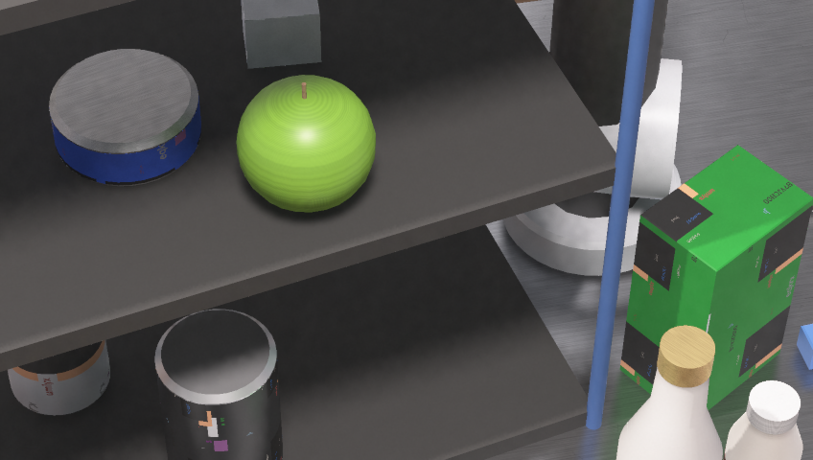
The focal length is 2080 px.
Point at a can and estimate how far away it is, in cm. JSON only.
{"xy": [126, 117], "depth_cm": 117.6}
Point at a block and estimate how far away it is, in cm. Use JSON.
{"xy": [281, 32], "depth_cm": 123.5}
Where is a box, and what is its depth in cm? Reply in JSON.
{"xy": [717, 269], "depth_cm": 126.8}
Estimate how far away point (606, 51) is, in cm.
135.0
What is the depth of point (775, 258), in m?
1.32
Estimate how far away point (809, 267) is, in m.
1.48
